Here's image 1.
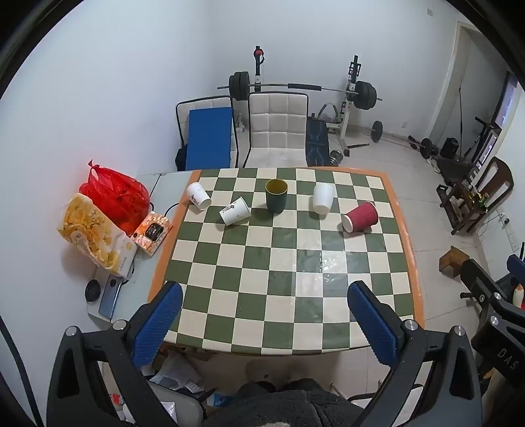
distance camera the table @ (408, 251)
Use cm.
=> 60.8 cm
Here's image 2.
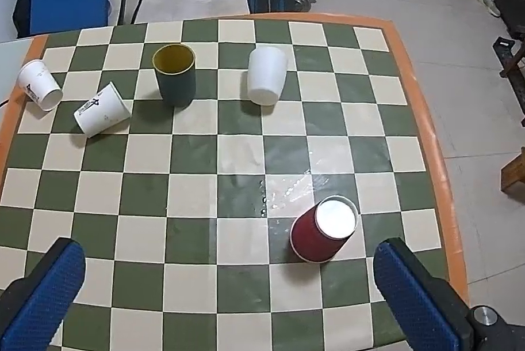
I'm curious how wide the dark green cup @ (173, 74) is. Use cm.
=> 6.8 cm
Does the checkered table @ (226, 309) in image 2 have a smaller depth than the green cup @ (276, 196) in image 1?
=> yep
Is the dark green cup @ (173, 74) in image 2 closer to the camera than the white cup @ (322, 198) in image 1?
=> yep
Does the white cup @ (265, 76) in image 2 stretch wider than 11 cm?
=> nope
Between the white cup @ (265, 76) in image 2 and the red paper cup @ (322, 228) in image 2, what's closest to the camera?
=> the red paper cup
